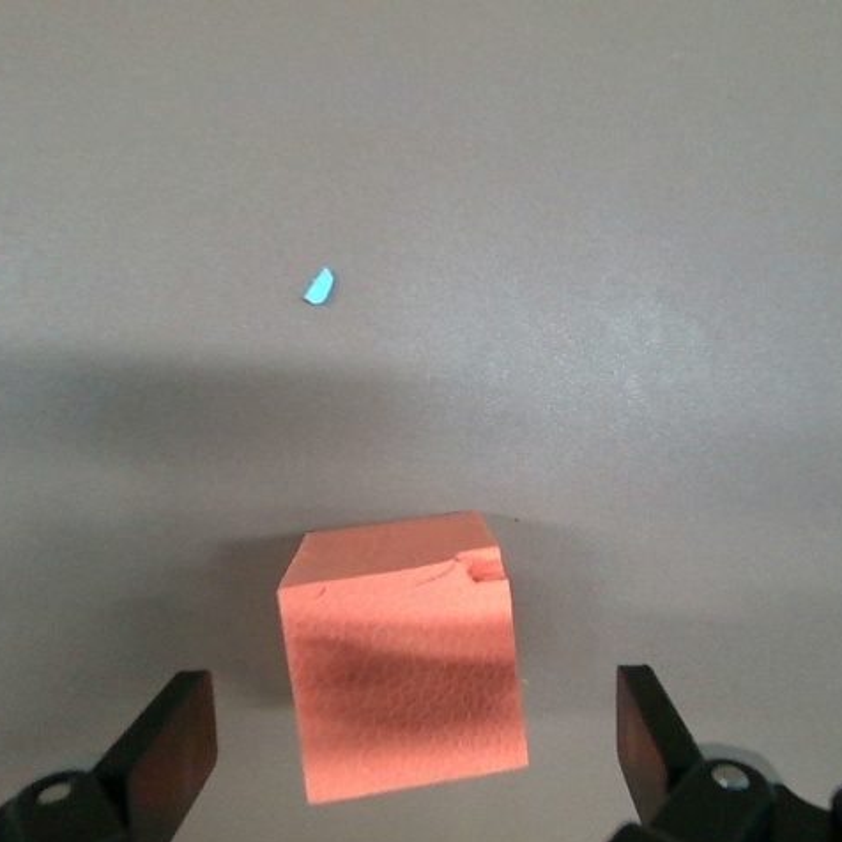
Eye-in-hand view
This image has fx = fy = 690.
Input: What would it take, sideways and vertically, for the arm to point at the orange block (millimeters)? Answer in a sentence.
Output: To aim the arm at the orange block, jog it 6 mm left and 9 mm up.
